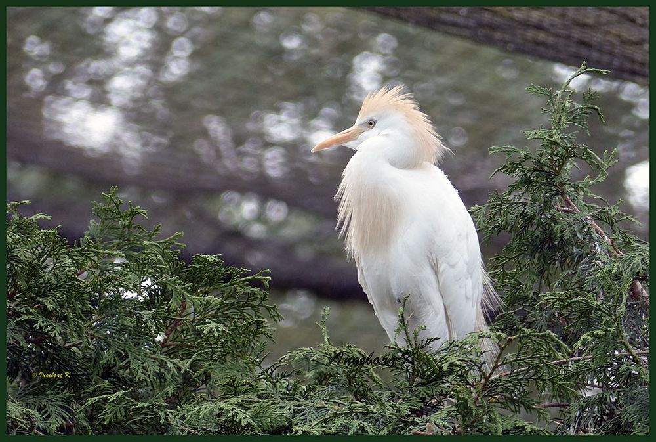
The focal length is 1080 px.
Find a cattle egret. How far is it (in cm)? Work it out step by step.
Location: (409, 222)
Endpoints: (367, 96), (446, 338)
Size in pixels = √((446 − 367)² + (338 − 96)²) = 255 px
Physical size ≈ 38.0 cm
Distance = focal length × physical size ÷ size in pixels = 1080 × 38.0 ÷ 255 = 160.9 cm
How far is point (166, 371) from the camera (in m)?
1.335
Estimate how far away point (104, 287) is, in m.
1.323
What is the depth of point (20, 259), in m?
1.298
